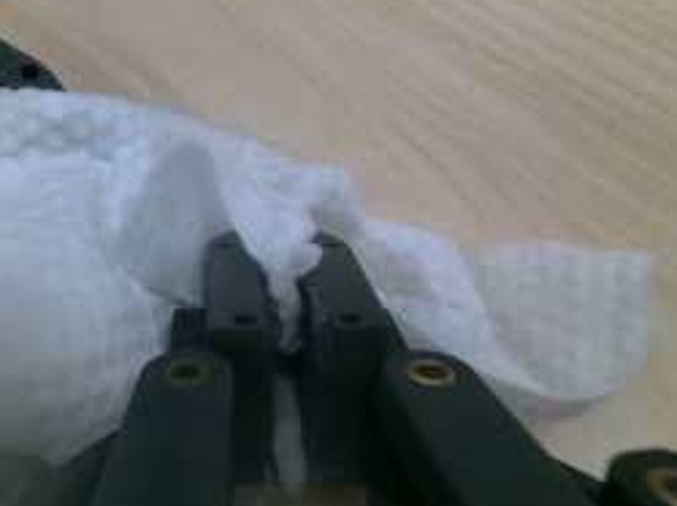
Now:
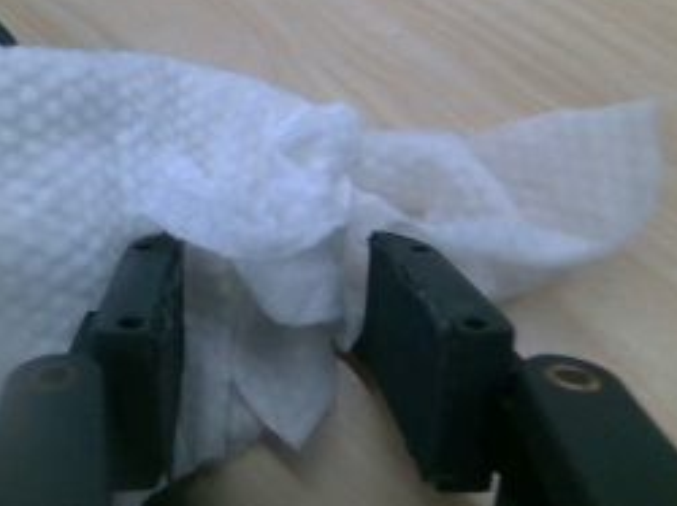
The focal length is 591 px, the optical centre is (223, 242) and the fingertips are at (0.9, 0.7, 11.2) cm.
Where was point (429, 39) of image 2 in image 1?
[503, 92]
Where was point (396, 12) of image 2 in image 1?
[466, 62]
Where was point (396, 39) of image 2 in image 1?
[467, 91]
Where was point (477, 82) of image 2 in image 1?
[560, 141]
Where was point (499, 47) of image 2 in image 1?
[583, 102]
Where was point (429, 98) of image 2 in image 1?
[505, 158]
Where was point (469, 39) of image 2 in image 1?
[549, 93]
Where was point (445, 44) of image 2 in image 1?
[521, 98]
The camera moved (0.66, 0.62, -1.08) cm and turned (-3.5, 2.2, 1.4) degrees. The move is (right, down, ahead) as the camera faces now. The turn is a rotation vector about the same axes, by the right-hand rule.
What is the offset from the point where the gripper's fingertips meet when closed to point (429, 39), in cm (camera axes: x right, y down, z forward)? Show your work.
Same point in image 1: (503, 92)
Lens distortion: small
With the camera's turn undone = (503, 92) rotated by (3.5, -2.2, -1.4) degrees = (476, 49)
Parallax in x = 476 - 429 = 47 px
Pixels from centre = 476 - 223 = 253 px
Depth = (focal length * move right - pixels from centre * move ahead) / parallax = (591 * 0.66 - 253 * (-1.08)) / 47 = (390.06 - (-273.24)) / 47 = 663.3 / 47 = 14.1 cm
Right of the camera = (x - centre x) * depth / focal length = (429 - 223) * 14.1 / 591 = 4.9 cm
Down from the camera = (y - centre y) * depth / focal length = (39 - 242) * 14.1 / 591 = -4.8 cm
Offset = (right, down, depth) - fingertips = (4.9, -4.8, 14.1) - (0.9, 0.7, 11.2) = (4.0, -5.5, 2.9) cm
Between the fingers? no
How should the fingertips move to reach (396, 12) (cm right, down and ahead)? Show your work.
Same point in image 1: (466, 62)
Lens distortion: small
With the camera's turn undone = (466, 62) rotated by (3.5, -2.2, -1.4) degrees = (440, 19)
Parallax in x = 440 - 396 = 44 px
Pixels from centre = 440 - 223 = 217 px
Depth = (focal length * move right - pixels from centre * move ahead) / parallax = (591 * 0.66 - 217 * (-1.08)) / 44 = (390.06 - (-234.36)) / 44 = 624.42 / 44 = 14.2 cm
Right of the camera = (x - centre x) * depth / focal length = (396 - 223) * 14.2 / 591 = 4.2 cm
Down from the camera = (y - centre y) * depth / focal length = (12 - 242) * 14.2 / 591 = -5.5 cm
Offset = (right, down, depth) - fingertips = (4.2, -5.5, 14.2) - (0.9, 0.7, 11.2) = (3.3, -6.2, 3.0) cm
Between the fingers? no
